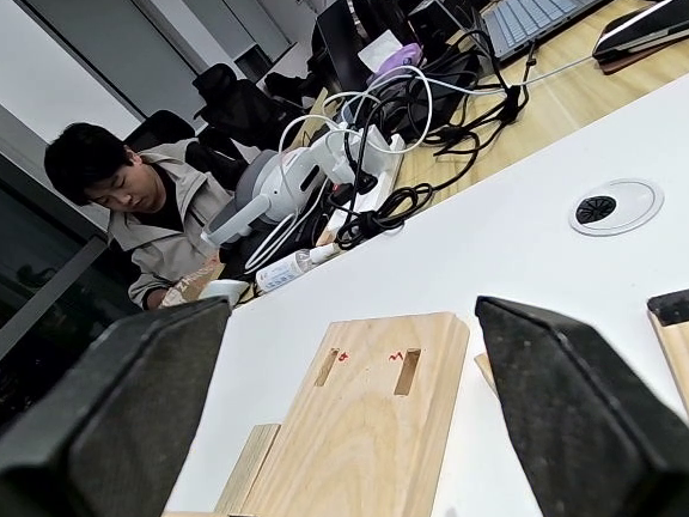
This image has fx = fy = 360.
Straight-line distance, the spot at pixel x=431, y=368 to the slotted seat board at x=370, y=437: 61 mm.
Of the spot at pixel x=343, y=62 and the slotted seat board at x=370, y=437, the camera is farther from the spot at pixel x=343, y=62.
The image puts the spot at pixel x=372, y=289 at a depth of 397 mm.
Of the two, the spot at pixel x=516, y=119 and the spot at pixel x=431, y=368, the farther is the spot at pixel x=516, y=119.
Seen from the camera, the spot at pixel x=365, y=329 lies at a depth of 306 mm.
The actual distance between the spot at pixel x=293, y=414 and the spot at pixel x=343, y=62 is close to 811 mm.
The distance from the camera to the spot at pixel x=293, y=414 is 288 mm.
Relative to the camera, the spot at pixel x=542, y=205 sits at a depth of 321 mm.
